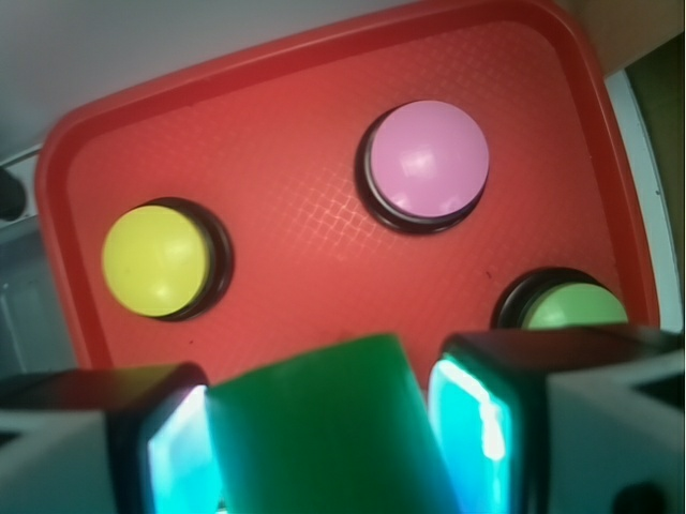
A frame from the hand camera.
Comparing the green button at (573, 306) with pixel (473, 321), the nearer to the camera is the green button at (573, 306).
Comparing the red tray at (291, 205) with pixel (451, 205), the nearer to the camera is pixel (451, 205).
The red tray at (291, 205) and the green button at (573, 306) are 19.5 cm apart.
In camera coordinates, pixel (87, 179) has a depth of 25.8 cm.
The estimated distance from pixel (596, 278) to pixel (451, 205) is 13.3 cm.
Looking through the camera, pixel (466, 277) is about 24.8 cm away.
From where the picture was taken, pixel (432, 228) is about 23.6 cm away.
